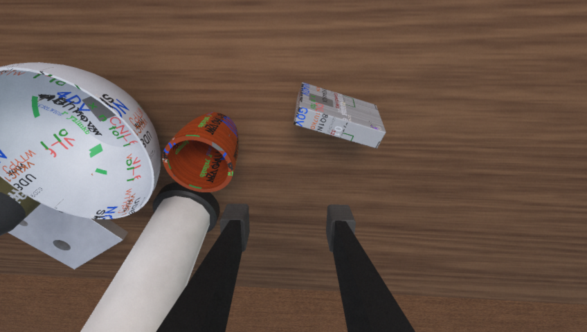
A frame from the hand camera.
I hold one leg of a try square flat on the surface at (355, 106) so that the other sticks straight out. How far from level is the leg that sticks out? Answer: 0°.
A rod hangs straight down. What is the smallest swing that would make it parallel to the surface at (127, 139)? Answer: 90°.
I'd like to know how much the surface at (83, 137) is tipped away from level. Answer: 43°.
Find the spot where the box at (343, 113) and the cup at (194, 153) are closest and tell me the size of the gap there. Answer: 69 millimetres.
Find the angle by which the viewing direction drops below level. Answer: 53°.
